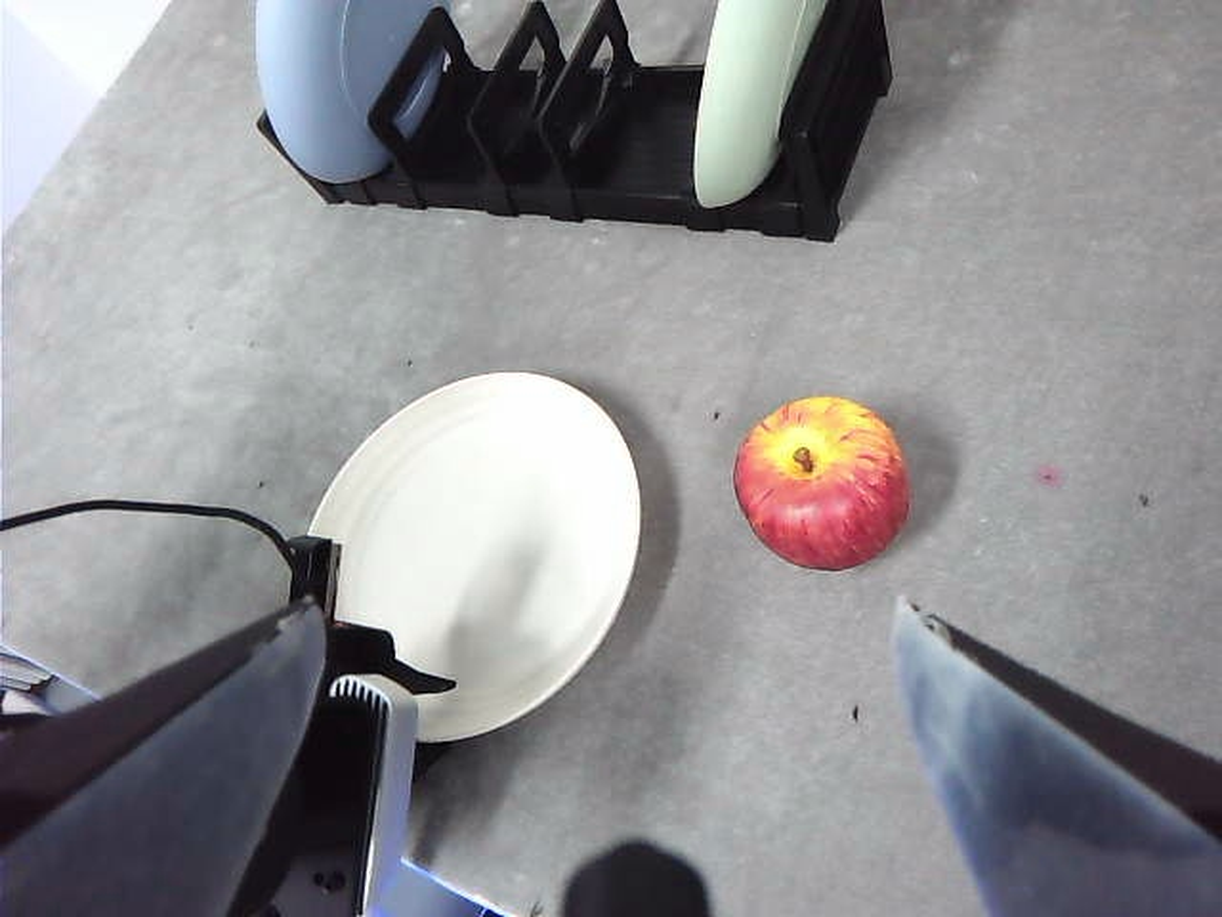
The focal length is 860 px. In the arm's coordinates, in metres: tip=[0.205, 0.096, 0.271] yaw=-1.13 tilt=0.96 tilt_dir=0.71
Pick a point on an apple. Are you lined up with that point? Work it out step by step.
Apple: at (821, 476)
Where the gripper would land if it went straight down: (845, 842)
Offset right in the picture ~ 0.015 m, after correcting for the viewing angle (in raw pixels, the point is left of the landing spot)
Offset up in the picture ~ 0.127 m
Picture right, in the arm's axes = (cos(yaw), sin(yaw)) = (cos(-1.13), sin(-1.13)) = (0.427, -0.904)
Picture up, in the arm's axes = (-sin(yaw), cos(yaw)) = (0.904, 0.427)
Move = offset right * picture right + offset up * picture up = 0.015 * (0.427, -0.904) + 0.127 * (0.904, 0.427) = (0.121, 0.041) m
Target = tip + move = (0.205, 0.096) + (0.121, 0.041) = (0.326, 0.137) m
Distance to move = sqrt(0.121**2 + 0.041**2) = 0.128 m
Lined up (within 0.02 m)? 0.128 >= 0.02, so no
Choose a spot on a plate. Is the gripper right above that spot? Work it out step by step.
Plate: at (485, 514)
Where the gripper would land if it went straight down: (845, 842)
Offset right in the picture ~ -0.176 m
Offset up in the picture ~ 0.171 m
Picture right, in the arm's axes = (cos(yaw), sin(yaw)) = (cos(-1.13), sin(-1.13)) = (0.427, -0.904)
Picture up, in the arm's axes = (-sin(yaw), cos(yaw)) = (0.904, 0.427)
Move = offset right * picture right + offset up * picture up = -0.176 * (0.427, -0.904) + 0.171 * (0.904, 0.427) = (0.079, 0.232) m
Target = tip + move = (0.205, 0.096) + (0.079, 0.232) = (0.284, 0.328) m
Distance to move = sqrt(0.079**2 + 0.232**2) = 0.245 m
Lined up (within 0.02 m)? 0.245 >= 0.02, so no
